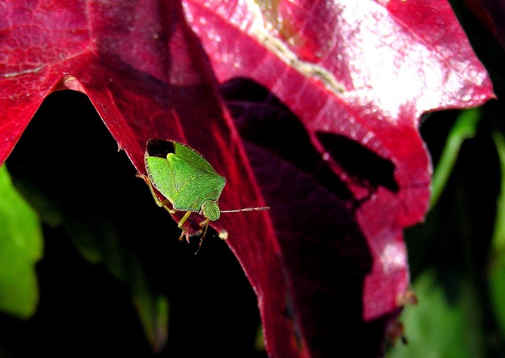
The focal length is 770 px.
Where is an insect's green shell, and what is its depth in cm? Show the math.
Pixel: (187, 180)
Opposite edges: (146, 151), (219, 210)
Apparent span = √((219 - 146)² + (210 - 151)²) = 94 px
Real span ≈ 1.2 cm
Depth = focal length · real span / apparent span = 770 · 1.2 / 94 = 9.8 cm
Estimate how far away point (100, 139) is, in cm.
10.1
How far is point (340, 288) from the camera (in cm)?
9.7
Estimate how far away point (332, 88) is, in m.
0.094
